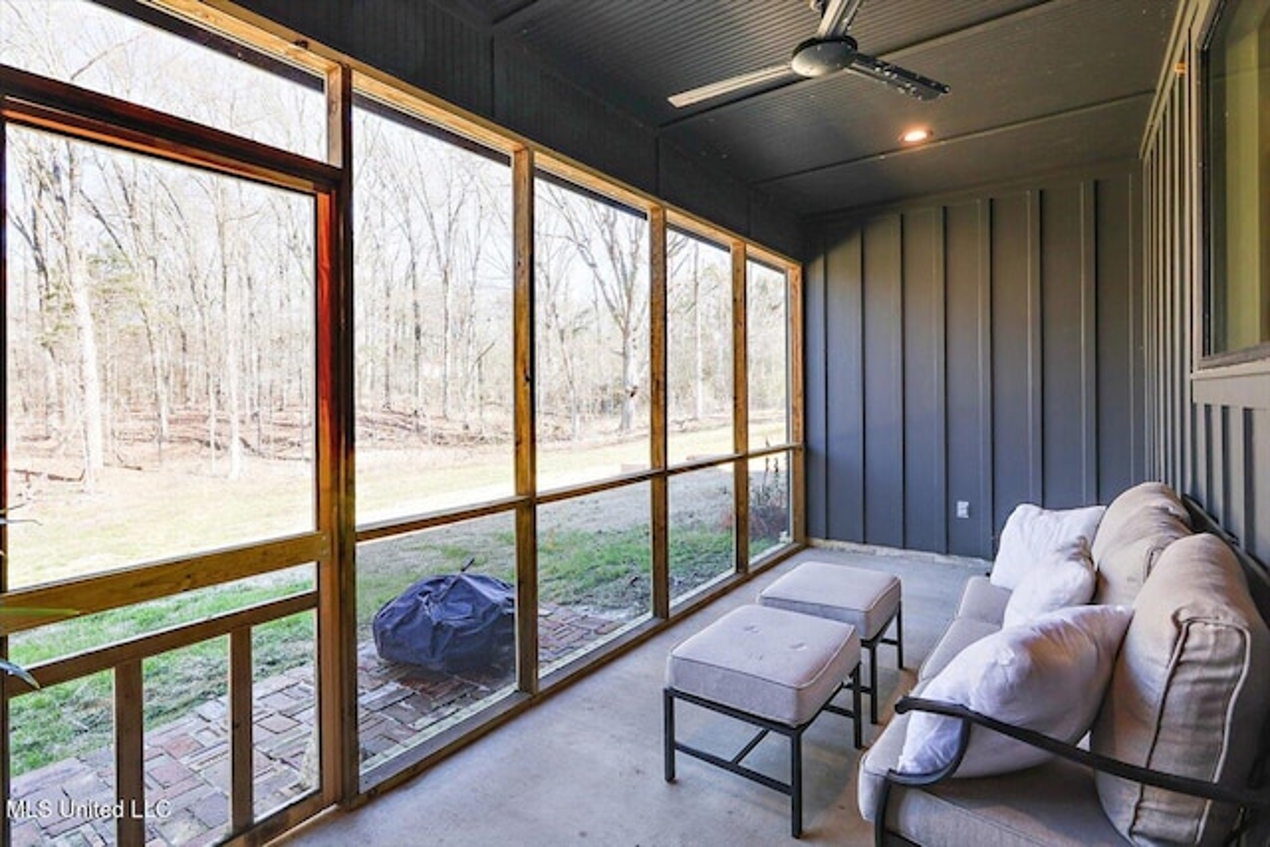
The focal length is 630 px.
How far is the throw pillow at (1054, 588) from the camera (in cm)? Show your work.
Edge pixels: (1004, 609), (1095, 582)
Physical size ≈ 30.3 cm
Size in pixels = sqrt((1095 - 1004)^2 + (609 - 582)^2) = 95 px
Distance from the camera = focal length * physical size / size in pixels = 630 * 30.3 / 95 = 200.9 cm
